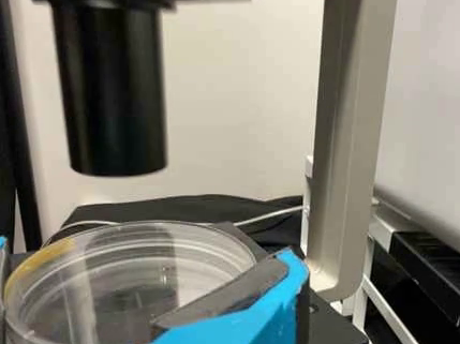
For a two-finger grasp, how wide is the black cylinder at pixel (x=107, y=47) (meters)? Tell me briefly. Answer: To fit around the black cylinder at pixel (x=107, y=47), the fingers should spread 0.040 meters.
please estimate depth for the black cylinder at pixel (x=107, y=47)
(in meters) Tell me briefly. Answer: The black cylinder at pixel (x=107, y=47) appears at a camera distance of 0.192 meters.
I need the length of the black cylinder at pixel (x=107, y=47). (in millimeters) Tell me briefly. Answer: Lengthwise, the black cylinder at pixel (x=107, y=47) comes in at around 67 millimeters.
